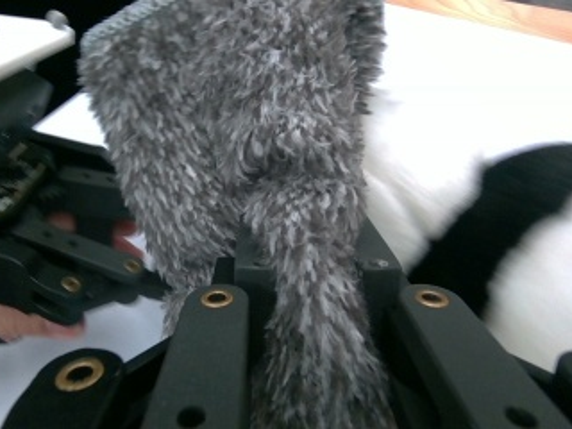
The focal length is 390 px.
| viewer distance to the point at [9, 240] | 13.3 cm |
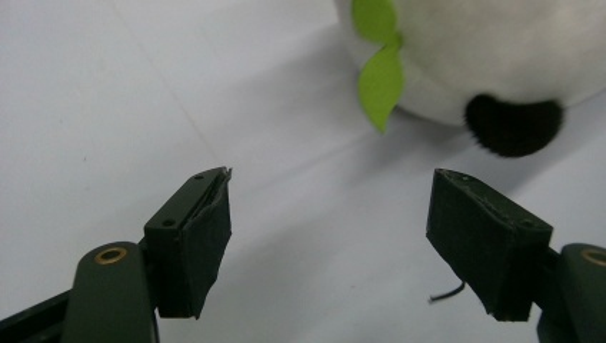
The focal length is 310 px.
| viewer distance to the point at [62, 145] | 14.8 cm |
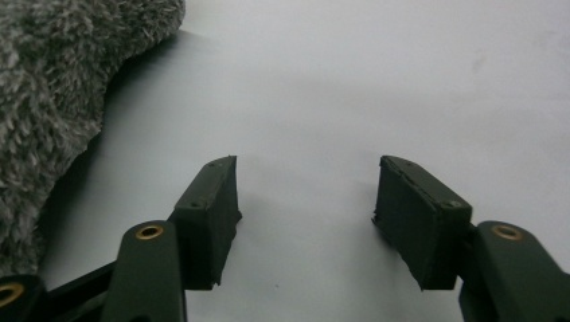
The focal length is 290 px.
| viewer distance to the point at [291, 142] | 13.0 cm |
